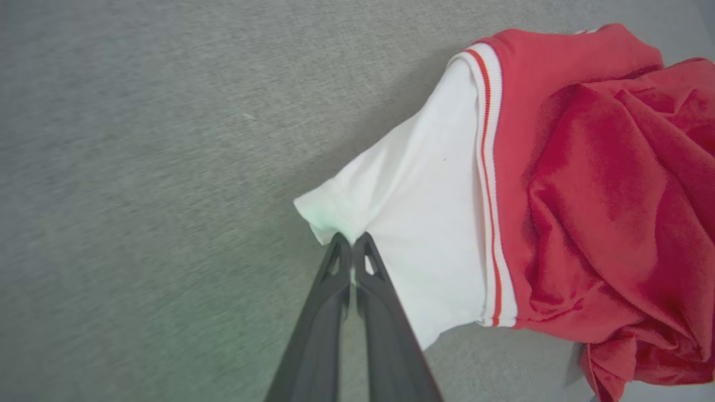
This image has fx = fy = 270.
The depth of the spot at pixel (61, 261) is 9.6 cm.
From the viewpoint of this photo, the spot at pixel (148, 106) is 11.2 cm away.
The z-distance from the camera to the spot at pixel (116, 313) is 9.9 cm.
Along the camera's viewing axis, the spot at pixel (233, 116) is 12.1 cm out.
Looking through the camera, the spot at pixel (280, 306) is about 11.8 cm away.
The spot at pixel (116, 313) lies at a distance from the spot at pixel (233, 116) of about 9.0 cm.
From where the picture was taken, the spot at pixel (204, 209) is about 11.3 cm away.
